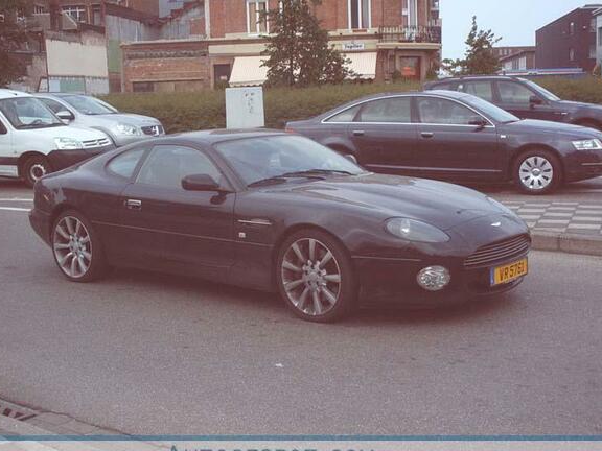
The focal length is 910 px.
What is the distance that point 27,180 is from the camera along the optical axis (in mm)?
16101

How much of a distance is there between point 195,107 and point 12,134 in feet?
28.3

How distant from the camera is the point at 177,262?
287 inches

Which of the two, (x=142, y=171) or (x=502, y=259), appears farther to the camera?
(x=142, y=171)

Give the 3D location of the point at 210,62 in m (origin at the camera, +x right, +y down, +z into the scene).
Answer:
(-5.14, -9.29, 51.38)

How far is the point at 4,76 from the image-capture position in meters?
26.8

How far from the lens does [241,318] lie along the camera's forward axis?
6726mm

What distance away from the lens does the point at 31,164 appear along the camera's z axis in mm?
16149

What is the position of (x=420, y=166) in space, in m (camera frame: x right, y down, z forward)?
(1.78, -0.88, 13.47)

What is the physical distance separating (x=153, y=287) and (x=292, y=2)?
2106 centimetres

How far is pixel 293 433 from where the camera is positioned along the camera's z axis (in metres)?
4.42

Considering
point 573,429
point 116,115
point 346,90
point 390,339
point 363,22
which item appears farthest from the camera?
point 363,22

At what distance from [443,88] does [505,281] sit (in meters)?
12.3

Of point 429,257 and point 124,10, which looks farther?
point 124,10

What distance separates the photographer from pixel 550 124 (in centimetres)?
1325

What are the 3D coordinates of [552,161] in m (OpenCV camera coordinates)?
(3.57, -0.91, 12.91)

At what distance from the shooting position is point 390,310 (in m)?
6.76

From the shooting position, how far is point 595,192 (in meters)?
13.1

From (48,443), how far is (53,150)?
12.2 m

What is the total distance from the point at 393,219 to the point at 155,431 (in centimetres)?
247

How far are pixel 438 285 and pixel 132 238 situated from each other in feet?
9.13

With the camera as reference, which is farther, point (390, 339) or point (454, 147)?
point (454, 147)

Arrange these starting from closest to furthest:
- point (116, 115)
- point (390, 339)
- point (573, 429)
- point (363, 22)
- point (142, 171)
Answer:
point (573, 429) → point (390, 339) → point (142, 171) → point (116, 115) → point (363, 22)
